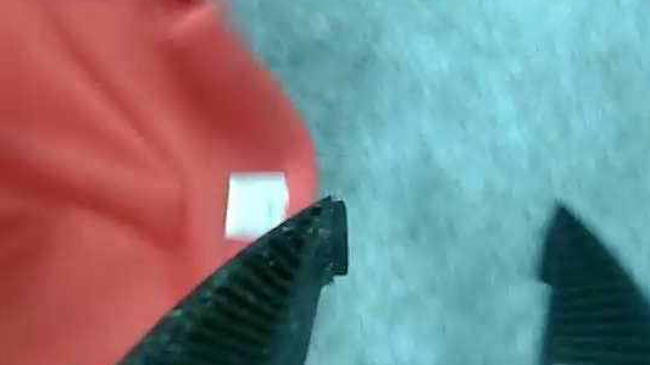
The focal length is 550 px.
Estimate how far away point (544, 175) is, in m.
0.188
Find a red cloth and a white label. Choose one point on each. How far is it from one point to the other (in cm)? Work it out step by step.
Red cloth: at (109, 112), depth ≈ 14.8 cm
White label: at (256, 204), depth ≈ 16.0 cm
Gap in the image plane ≈ 4.5 cm
Depth gap = 16.0 - 14.8 = 1.2 cm
Distance = √(gap in the image plane² + depth gap²) = √(4.5² + 1.2²) = 4.7 cm
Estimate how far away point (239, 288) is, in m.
0.101
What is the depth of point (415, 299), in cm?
18.4
